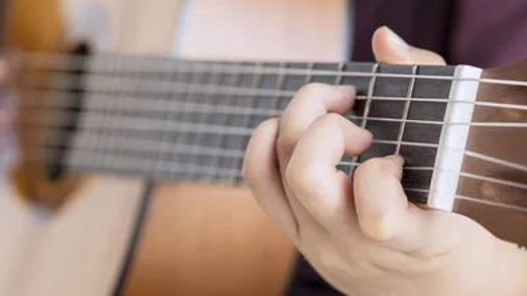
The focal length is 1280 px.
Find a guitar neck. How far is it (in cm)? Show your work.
Pixel: (227, 115)
Endpoints: (47, 115), (471, 99)
Size in the image = √((471 − 47)² + (115 − 99)²) = 424 px
Real size ≈ 28.0 cm
Depth = focal length × real size / size in the image = 1280 × 28.0 / 424 = 84.5 cm
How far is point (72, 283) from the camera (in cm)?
100.2
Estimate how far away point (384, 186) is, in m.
0.651
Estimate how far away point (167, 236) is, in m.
0.937
